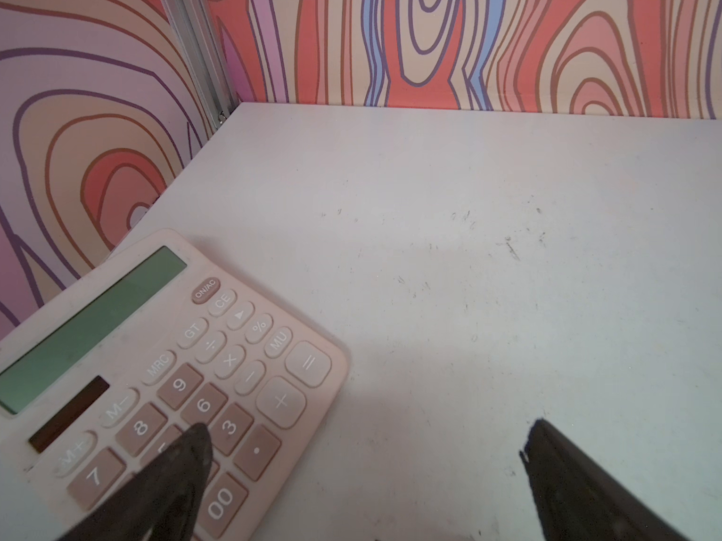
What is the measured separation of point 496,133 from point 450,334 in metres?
0.241

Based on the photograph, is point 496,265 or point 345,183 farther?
point 345,183

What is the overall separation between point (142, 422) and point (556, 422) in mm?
203

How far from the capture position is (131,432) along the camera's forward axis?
0.488ft

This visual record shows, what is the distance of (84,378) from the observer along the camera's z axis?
0.525 feet

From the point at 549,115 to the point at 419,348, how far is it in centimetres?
32.0

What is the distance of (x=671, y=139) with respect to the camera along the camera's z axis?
1.016ft

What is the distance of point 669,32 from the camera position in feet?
1.036

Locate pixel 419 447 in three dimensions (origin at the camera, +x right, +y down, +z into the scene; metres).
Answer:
(0.029, 0.082, 0.159)

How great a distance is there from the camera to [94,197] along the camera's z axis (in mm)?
301

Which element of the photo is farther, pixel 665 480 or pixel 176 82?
pixel 176 82

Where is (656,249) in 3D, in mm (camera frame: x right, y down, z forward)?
(215, -14, 225)

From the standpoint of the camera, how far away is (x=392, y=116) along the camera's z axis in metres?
0.368

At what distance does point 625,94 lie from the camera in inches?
14.18

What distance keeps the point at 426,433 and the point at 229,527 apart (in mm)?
95

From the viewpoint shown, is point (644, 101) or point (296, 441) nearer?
point (296, 441)

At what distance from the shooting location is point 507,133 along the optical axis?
0.333 metres

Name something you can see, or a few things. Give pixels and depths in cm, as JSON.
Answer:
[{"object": "white calculator", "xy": [145, 358], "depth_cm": 16.8}]
